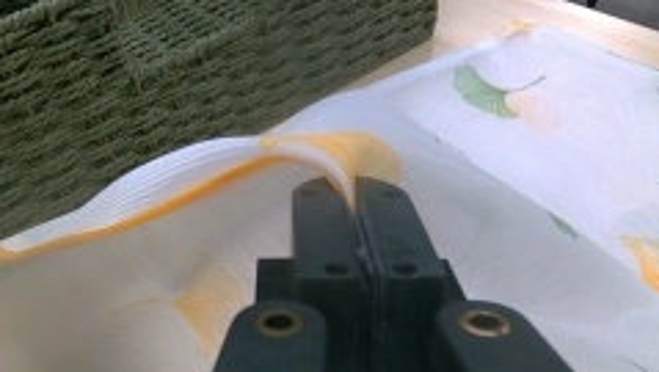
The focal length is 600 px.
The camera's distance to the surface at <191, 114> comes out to 32.8 centimetres.
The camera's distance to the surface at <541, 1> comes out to 46.7 centimetres.
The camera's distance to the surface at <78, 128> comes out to 28.8 centimetres.
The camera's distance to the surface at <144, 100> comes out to 30.5 centimetres.
